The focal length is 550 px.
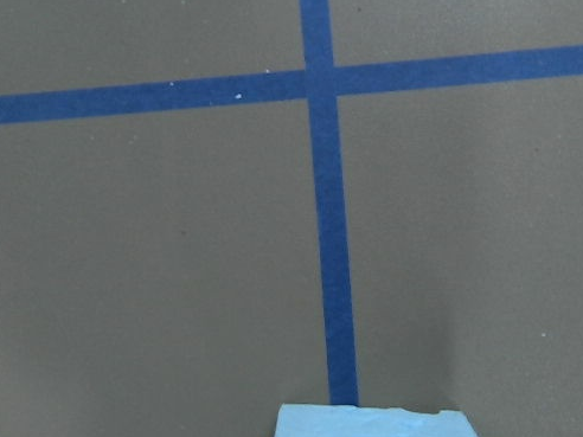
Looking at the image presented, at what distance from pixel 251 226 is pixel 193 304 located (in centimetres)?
3.4

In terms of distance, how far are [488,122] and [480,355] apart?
0.08 m

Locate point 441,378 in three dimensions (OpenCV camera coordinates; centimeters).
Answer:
(5.1, 5.5, 18.5)

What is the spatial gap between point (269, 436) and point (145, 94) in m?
0.13

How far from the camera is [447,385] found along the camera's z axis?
184mm

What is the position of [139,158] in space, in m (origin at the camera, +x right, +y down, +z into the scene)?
(-0.053, -0.021, 0.192)

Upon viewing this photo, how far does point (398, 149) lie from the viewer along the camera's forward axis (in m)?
0.18

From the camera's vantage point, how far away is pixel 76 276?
19.4 cm

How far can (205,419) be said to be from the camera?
0.19m

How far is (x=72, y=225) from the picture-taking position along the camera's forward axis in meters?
0.19

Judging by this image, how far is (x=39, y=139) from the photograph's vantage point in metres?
0.20

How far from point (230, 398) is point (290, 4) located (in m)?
0.14

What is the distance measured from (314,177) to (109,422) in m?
0.11

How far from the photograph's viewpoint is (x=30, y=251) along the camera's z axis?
195mm

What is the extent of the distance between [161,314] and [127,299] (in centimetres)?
1.3

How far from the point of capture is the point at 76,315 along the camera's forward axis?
0.637ft

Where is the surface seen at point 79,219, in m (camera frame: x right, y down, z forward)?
(-0.074, 0.000, 0.194)

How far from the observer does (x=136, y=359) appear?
0.632 feet
